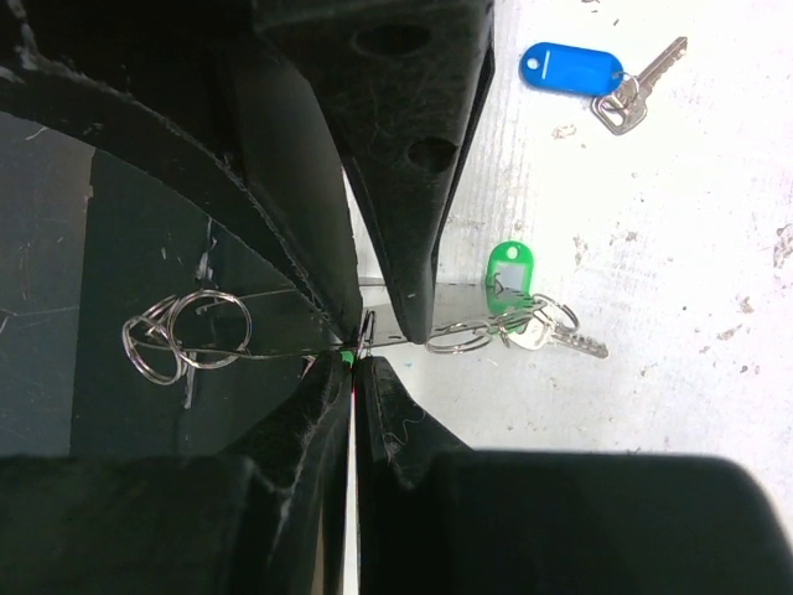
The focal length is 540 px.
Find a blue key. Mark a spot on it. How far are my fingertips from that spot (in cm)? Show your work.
Where the fingertips would meet: at (351, 362), depth ≈ 14.9 cm
Blue key: at (580, 71), depth ≈ 26.0 cm
Forward = object depth - fingertip depth = 26.0 - 14.9 = 11.1 cm
Right of the fingertips ≈ 10.9 cm
Down from the fingertips ≈ -12.8 cm
Straight-line distance = sqrt(forward^2 + right^2 + down^2) = sqrt(11.1^2 + 10.9^2 + (-12.8)^2) = 20.1 cm
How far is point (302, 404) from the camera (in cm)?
10.1
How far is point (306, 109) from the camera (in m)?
0.12
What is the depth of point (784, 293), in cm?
26.9
